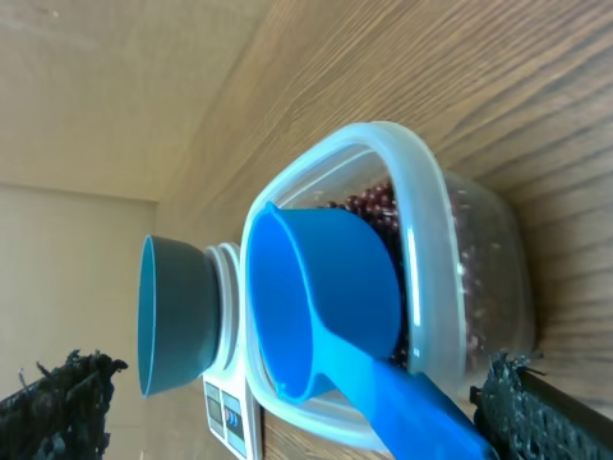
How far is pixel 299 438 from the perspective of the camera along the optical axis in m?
0.331

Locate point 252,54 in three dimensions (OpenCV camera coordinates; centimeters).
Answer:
(-6.7, -21.6, 50.5)

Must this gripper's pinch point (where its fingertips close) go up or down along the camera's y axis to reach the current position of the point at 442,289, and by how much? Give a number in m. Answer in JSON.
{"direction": "up", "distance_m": 0.018}

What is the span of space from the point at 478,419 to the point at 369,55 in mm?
243

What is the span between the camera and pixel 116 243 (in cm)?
115.2

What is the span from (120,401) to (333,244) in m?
1.196

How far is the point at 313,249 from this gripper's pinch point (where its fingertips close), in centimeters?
7.3

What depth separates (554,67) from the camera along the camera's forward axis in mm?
162

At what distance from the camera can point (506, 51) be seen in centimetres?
18.3

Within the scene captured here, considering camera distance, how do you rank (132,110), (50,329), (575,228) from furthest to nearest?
(50,329)
(132,110)
(575,228)

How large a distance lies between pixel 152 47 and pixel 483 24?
46.9 centimetres

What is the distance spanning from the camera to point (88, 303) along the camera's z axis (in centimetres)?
110.5

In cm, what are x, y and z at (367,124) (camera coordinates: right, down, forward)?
(2.1, -3.7, 14.6)

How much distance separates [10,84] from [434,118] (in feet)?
2.150

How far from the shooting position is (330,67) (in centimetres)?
32.7

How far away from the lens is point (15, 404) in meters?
0.065

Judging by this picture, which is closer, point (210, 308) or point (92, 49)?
point (210, 308)

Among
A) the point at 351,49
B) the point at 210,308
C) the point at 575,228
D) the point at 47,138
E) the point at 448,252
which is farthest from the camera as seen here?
the point at 47,138

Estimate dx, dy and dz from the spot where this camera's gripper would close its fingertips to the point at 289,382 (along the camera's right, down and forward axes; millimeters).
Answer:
(-7, 38, 101)

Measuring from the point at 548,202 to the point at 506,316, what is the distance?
5.0 cm

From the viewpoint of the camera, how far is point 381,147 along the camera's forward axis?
135 mm

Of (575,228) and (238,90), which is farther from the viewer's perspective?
(238,90)

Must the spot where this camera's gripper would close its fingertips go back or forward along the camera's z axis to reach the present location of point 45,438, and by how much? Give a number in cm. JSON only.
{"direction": "back", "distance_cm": 2.4}

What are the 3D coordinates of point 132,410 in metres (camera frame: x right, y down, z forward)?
(-0.484, 0.502, 1.139)

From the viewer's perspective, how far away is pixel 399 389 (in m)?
0.103

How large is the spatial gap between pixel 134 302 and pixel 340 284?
114.5 cm

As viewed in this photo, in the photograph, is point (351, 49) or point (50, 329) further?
point (50, 329)
